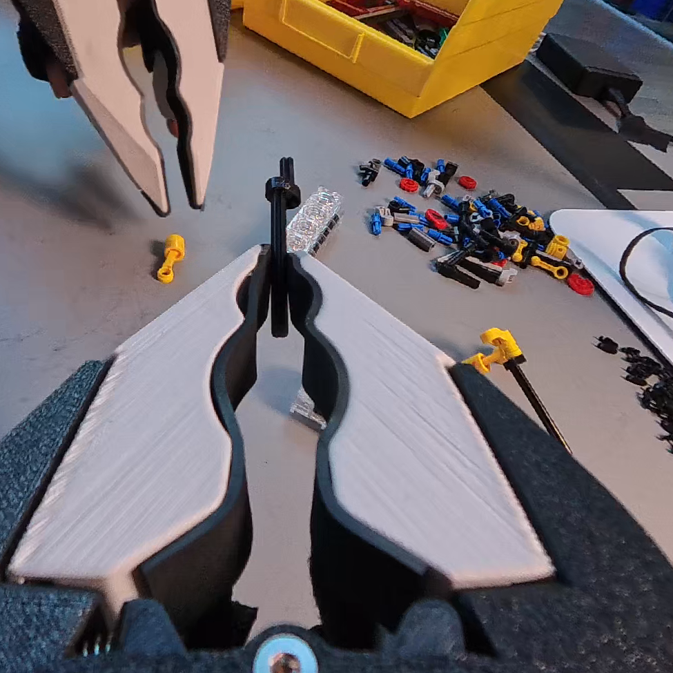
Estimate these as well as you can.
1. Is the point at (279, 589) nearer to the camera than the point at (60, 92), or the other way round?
The point at (279, 589)
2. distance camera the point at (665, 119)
274.7 cm
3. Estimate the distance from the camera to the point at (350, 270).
30.3 cm
